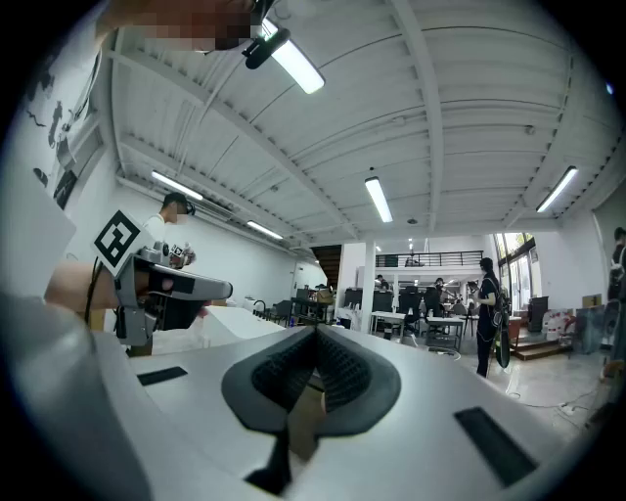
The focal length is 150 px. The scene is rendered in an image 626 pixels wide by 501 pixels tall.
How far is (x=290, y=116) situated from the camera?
4.709 ft

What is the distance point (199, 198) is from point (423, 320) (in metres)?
6.340

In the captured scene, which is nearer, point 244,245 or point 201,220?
point 201,220

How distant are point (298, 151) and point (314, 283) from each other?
527.4 cm

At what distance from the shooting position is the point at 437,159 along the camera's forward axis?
4.570 feet

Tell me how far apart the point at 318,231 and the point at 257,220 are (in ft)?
6.502

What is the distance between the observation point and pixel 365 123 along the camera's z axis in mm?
1389

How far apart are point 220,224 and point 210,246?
30.53 inches

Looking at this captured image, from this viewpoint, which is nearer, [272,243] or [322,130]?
[322,130]

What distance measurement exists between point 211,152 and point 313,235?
12.281ft

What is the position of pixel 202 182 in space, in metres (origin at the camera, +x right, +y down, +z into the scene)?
(-2.446, -1.514, 2.607)

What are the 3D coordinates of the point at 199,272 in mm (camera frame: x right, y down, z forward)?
(-3568, 638, 3860)

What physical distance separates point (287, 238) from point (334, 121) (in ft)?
13.506

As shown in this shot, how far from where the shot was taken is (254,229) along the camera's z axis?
17.133 ft

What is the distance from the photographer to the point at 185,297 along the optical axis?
0.457 ft

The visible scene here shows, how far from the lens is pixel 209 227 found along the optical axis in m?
4.171

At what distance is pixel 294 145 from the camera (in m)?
1.856

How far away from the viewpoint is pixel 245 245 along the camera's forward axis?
16.777 ft

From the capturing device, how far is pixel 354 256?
5309 mm

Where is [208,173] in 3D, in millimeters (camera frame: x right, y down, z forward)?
(-2248, -1655, 2528)

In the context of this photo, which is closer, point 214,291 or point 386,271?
point 214,291

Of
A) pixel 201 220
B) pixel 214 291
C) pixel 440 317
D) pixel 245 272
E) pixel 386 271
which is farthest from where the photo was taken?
pixel 386 271

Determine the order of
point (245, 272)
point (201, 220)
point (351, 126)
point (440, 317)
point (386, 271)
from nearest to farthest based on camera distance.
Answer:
point (351, 126)
point (440, 317)
point (201, 220)
point (245, 272)
point (386, 271)
